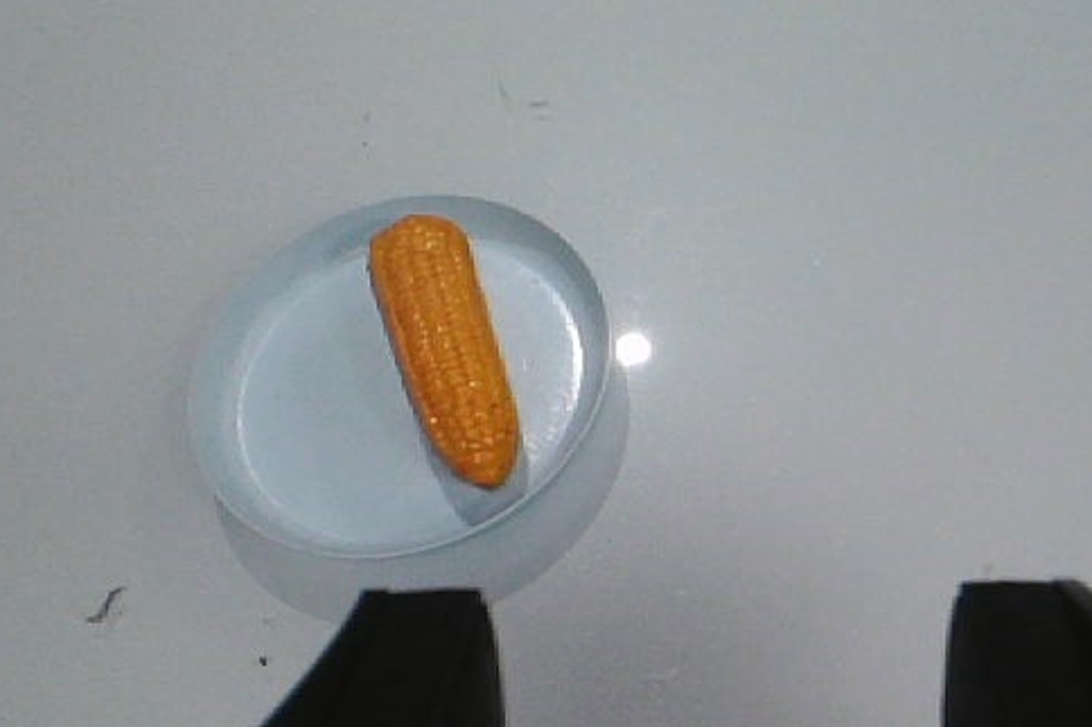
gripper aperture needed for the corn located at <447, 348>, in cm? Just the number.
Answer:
4.1
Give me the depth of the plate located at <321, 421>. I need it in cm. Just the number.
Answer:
49.2
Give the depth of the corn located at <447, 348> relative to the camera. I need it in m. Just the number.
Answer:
0.458
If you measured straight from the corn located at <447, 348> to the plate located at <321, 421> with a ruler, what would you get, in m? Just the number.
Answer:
0.078
